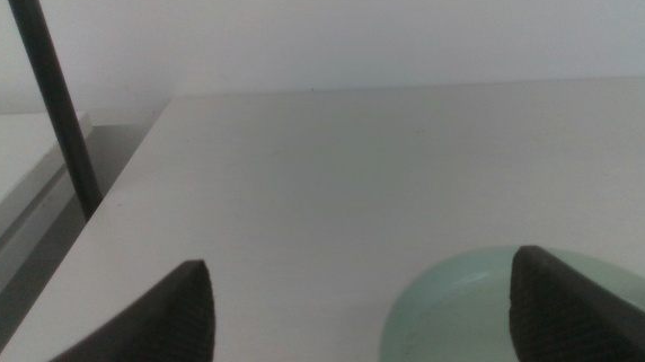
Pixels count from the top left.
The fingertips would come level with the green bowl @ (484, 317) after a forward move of 0.155 meters.
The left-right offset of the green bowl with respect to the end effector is 0.078 meters to the right.
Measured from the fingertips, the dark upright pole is 0.351 meters away.
